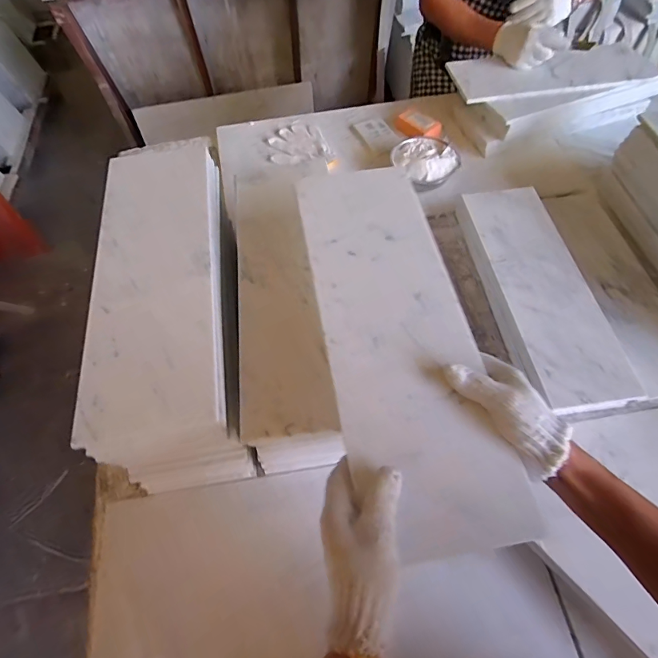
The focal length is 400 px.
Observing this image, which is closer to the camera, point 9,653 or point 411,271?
point 411,271

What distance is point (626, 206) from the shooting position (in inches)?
31.66

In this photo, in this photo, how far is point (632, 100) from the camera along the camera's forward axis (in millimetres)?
917

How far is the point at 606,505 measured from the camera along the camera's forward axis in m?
0.327

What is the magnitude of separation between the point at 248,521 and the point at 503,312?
54.0 centimetres

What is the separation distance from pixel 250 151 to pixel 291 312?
0.627m

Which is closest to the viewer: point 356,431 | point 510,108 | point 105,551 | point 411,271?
point 356,431

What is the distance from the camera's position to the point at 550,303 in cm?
66.9

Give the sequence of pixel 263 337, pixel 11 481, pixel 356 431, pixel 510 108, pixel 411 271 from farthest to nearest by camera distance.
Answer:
pixel 11 481, pixel 510 108, pixel 263 337, pixel 411 271, pixel 356 431

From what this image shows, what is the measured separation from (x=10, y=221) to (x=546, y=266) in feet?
6.907

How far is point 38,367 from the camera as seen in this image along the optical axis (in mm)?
1562

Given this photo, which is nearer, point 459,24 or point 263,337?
point 263,337

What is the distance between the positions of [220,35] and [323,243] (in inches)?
65.82

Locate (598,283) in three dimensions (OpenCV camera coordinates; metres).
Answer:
(0.511, -0.086, 0.756)

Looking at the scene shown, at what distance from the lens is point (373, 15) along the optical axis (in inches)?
62.83

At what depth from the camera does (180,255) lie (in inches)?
21.07

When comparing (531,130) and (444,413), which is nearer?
(444,413)

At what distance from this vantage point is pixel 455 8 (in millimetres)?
998

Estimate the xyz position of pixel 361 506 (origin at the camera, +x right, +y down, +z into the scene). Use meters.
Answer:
(0.026, 0.146, 0.323)

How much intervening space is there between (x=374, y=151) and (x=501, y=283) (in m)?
0.465

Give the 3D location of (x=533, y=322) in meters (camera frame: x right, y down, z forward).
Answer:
(0.339, -0.011, 0.659)

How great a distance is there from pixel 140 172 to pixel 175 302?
0.880 ft

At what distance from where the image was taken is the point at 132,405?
1.426ft
